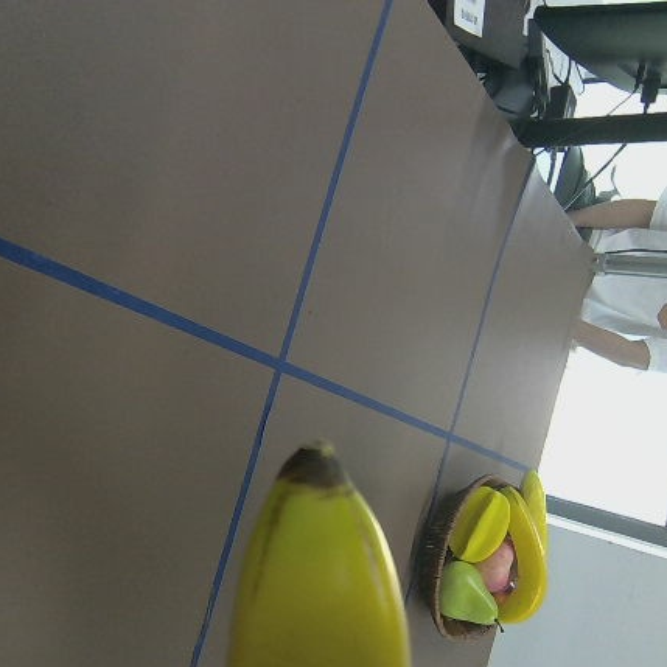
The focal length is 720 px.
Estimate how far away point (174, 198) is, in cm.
51.8
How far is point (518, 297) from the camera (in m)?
1.04
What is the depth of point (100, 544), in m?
0.53
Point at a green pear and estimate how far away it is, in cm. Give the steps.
Location: (467, 599)
Edge pixels: (464, 619), (475, 566)
Size in the image = √((475 − 464)² + (619 − 566)²) = 54 px
Actual size ≈ 7.3 cm
Depth = focal length × actual size ÷ size in the image = 720 × 7.3 ÷ 54 = 97.3 cm
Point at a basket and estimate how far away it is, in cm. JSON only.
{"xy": [436, 552], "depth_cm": 93.8}
